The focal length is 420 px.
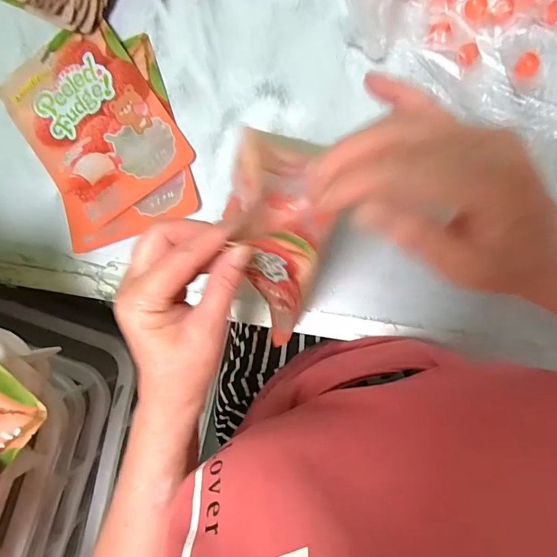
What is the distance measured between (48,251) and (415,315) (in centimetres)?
42.5

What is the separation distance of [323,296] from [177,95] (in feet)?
0.918

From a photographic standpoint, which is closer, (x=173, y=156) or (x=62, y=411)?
(x=62, y=411)

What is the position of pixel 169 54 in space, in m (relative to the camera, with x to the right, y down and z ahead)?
(-0.123, -0.252, 0.483)

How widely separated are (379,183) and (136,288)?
0.156 m

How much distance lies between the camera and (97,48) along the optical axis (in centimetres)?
48.2

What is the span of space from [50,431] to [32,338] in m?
0.201

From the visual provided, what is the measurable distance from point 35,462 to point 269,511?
272 millimetres

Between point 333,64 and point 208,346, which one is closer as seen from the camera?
point 208,346

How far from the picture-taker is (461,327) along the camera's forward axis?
0.422 meters

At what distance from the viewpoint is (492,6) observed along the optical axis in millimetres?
405

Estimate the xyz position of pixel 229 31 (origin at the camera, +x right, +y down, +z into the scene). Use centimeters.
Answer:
(-5.4, -27.2, 47.3)

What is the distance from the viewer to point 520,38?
426mm

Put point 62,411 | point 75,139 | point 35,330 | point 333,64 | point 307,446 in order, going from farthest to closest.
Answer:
point 35,330
point 75,139
point 333,64
point 62,411
point 307,446

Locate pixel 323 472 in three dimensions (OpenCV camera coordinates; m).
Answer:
(0.026, 0.112, 0.235)

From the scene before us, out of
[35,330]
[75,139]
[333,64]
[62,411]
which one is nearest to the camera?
[62,411]

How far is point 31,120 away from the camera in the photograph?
0.494 metres

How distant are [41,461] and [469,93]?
0.545 m

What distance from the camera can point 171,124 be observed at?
477mm

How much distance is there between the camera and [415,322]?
16.87 inches

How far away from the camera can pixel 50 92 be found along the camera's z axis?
0.491 m

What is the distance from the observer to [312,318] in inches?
17.52

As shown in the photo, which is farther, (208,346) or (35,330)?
(35,330)
